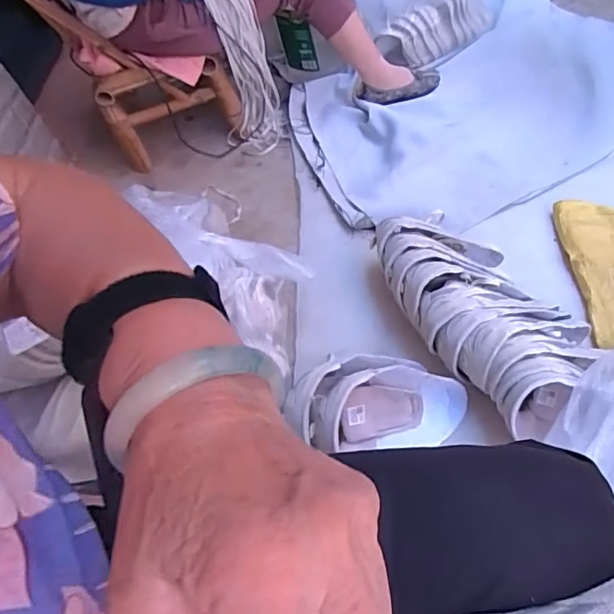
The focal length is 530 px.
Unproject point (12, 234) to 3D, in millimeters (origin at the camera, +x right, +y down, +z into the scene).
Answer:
(-135, -37, 278)

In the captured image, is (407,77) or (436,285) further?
(407,77)

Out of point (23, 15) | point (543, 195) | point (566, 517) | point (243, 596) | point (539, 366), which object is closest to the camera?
point (243, 596)

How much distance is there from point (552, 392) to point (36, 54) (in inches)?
56.38

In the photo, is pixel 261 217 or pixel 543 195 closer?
pixel 543 195

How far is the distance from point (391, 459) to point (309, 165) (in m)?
0.932

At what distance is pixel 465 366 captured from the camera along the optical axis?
788 mm

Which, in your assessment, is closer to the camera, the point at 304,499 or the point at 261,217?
the point at 304,499

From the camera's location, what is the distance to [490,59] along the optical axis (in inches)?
50.25

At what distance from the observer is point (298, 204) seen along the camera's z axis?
119.2 centimetres

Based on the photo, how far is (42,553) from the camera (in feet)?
0.745

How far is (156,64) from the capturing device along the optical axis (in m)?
1.152

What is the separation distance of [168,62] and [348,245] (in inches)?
22.09

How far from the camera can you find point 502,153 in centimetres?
108.1

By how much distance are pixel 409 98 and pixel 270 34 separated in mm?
489

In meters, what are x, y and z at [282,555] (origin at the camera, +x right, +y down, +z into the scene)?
(-0.004, 0.064, 0.151)

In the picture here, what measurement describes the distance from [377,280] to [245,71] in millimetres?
593

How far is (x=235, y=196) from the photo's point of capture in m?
1.227

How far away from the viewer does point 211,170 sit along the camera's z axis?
4.246 feet

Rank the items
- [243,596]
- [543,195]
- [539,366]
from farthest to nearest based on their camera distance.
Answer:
[543,195]
[539,366]
[243,596]

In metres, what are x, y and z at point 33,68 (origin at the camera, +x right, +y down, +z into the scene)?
(-0.678, -0.620, 1.431)

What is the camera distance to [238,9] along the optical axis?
1115 millimetres

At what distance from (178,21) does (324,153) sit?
0.408m
